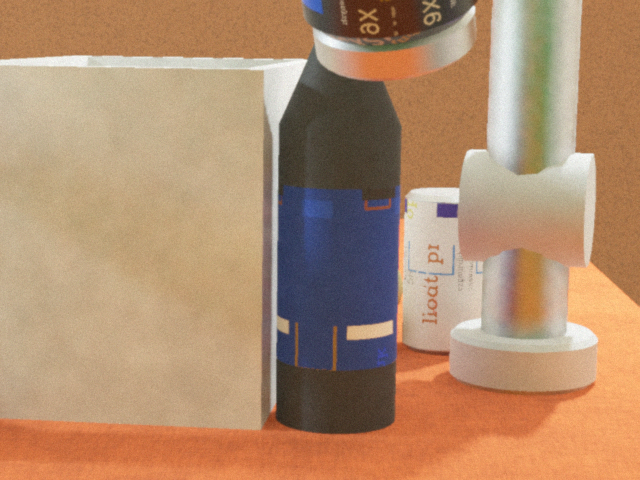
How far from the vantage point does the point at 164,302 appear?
861 mm

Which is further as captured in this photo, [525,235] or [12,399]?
[525,235]

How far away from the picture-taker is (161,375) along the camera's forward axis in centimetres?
86.8

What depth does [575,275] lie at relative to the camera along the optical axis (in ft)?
4.717

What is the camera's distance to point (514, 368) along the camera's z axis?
952 mm

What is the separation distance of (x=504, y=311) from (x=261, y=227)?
0.213m

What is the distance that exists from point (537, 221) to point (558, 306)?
0.067m

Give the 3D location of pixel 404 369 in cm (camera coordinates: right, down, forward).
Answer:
(6.2, 9.4, 102.7)

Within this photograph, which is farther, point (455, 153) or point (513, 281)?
point (455, 153)

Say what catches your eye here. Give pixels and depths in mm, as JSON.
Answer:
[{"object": "can", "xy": [436, 272], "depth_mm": 1060}]

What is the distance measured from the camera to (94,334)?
86.9 centimetres

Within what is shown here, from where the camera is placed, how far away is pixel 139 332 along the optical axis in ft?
2.839

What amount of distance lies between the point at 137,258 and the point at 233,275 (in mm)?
60

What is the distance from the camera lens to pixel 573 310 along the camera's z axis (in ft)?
4.118

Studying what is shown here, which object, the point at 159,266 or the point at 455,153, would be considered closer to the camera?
the point at 159,266

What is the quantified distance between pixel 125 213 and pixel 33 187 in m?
0.059

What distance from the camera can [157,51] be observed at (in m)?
3.388

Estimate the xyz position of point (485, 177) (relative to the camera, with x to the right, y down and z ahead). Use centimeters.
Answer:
(11.3, -4.3, 96.1)
